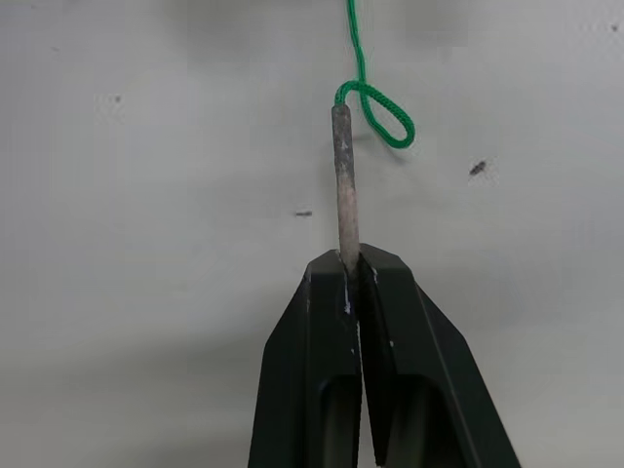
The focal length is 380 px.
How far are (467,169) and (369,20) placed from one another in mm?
56

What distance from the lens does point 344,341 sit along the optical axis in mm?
62

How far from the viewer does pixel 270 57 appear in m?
0.12

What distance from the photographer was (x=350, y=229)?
89 mm

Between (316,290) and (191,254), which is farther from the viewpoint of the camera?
(191,254)

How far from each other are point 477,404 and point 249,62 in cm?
11.2

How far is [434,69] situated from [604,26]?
0.07 m

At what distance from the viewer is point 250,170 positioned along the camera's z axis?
119 millimetres

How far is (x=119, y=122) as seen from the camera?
12.1 cm

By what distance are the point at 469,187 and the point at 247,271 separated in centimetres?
7.3

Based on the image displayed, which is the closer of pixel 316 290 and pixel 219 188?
pixel 316 290

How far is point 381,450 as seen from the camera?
0.07 meters

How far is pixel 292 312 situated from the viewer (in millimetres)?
74

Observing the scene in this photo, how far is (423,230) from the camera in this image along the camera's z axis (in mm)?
112

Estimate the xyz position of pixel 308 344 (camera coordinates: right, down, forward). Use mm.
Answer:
(-1, 18, 62)

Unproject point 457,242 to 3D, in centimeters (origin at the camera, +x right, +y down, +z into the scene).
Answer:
(4.3, 0.3, 11.2)
